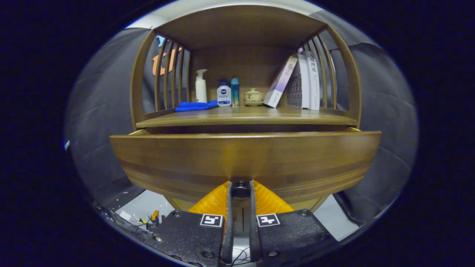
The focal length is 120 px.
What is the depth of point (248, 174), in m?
0.15
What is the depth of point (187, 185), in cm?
16.6
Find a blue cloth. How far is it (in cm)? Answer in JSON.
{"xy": [196, 106], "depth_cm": 40.0}
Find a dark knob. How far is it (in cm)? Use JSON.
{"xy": [241, 189], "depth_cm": 12.9}
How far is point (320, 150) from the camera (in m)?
0.14
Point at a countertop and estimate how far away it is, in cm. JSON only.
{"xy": [245, 118], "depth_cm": 20.3}
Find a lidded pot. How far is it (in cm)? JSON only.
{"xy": [253, 96], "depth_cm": 43.8}
